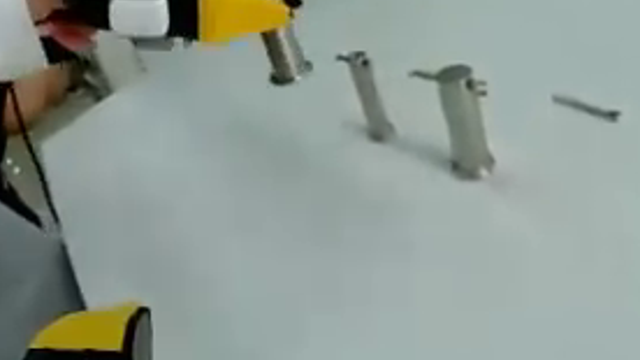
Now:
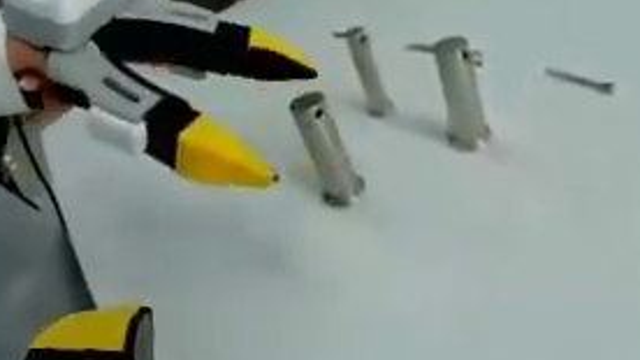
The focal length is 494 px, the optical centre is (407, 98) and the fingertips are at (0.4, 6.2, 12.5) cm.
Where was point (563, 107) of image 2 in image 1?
[568, 135]
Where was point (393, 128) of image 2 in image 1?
[394, 153]
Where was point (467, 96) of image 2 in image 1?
[470, 124]
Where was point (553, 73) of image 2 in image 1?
[559, 100]
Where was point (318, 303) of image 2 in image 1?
[317, 321]
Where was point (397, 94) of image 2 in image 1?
[399, 118]
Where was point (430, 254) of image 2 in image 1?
[432, 282]
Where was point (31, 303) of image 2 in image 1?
[29, 311]
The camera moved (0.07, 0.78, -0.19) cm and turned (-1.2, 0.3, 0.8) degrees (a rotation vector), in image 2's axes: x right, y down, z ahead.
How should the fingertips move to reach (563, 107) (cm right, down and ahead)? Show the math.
Same point in image 1: (568, 135)
Lens distortion: too large to triangulate
Estimated depth ≈ 29.6 cm
Right of the camera ≈ 9.7 cm
Down from the camera ≈ 0.5 cm
From the fingertips = (right, down, depth) − fingertips = (9.7, 0.5, 29.6) − (0.4, 6.2, 12.5) = (9.3, -5.7, 17.1) cm
Between the fingers? no
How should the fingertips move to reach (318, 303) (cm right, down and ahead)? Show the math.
Same point in image 1: (317, 321)
Lens distortion: too large to triangulate
Estimated depth ≈ 21.6 cm
Right of the camera ≈ -4.2 cm
Down from the camera ≈ 9.6 cm
From the fingertips = (right, down, depth) − fingertips = (-4.2, 9.6, 21.6) − (0.4, 6.2, 12.5) = (-4.6, 3.4, 9.1) cm
Between the fingers? no
